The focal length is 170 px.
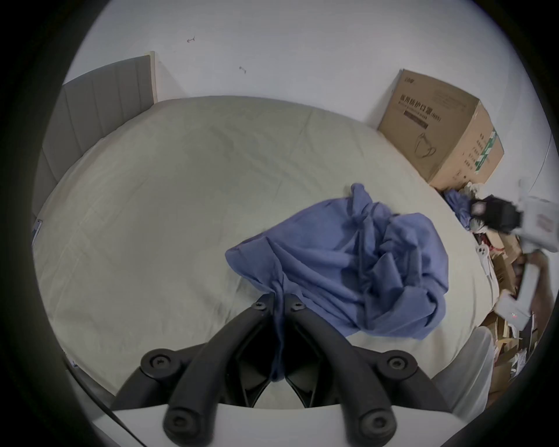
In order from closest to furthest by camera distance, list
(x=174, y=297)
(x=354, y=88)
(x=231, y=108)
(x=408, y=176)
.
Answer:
(x=174, y=297), (x=408, y=176), (x=231, y=108), (x=354, y=88)

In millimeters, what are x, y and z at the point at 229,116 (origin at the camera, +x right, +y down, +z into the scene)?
(-179, -382, 487)

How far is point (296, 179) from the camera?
0.314 m

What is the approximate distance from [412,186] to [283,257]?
0.537 meters

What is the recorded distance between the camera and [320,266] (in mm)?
199

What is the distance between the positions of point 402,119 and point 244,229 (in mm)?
1063

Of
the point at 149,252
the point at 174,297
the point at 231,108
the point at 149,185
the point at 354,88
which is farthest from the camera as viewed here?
the point at 354,88

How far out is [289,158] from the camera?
0.358 meters

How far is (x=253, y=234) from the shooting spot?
223 mm

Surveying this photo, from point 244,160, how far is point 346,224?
0.238m

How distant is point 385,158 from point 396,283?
1.809 feet

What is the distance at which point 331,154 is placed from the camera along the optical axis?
0.416m

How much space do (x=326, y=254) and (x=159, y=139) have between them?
51.5cm

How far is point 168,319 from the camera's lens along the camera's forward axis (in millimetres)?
136

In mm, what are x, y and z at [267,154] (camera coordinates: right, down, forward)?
(-27, -159, 354)

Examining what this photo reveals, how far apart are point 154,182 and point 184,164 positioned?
0.242ft

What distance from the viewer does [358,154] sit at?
1.519 ft

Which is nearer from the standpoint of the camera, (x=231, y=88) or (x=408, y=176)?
(x=408, y=176)

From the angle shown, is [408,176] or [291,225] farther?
[408,176]

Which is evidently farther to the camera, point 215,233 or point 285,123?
point 285,123

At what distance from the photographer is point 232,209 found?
0.798 feet

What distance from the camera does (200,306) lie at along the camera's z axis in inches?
6.08

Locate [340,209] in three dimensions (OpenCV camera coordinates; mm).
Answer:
(104, -24, 268)
